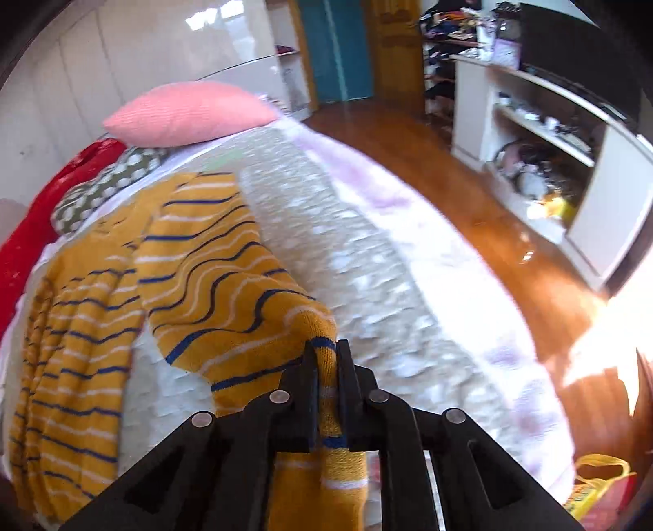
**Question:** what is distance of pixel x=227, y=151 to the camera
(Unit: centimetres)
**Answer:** ~42 cm.

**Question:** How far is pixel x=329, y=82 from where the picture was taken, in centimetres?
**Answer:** ~224 cm.

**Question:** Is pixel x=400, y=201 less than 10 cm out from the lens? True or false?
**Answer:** False.

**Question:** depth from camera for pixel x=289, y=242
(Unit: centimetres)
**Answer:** ~22 cm.

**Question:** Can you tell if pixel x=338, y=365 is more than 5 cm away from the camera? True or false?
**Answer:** True.

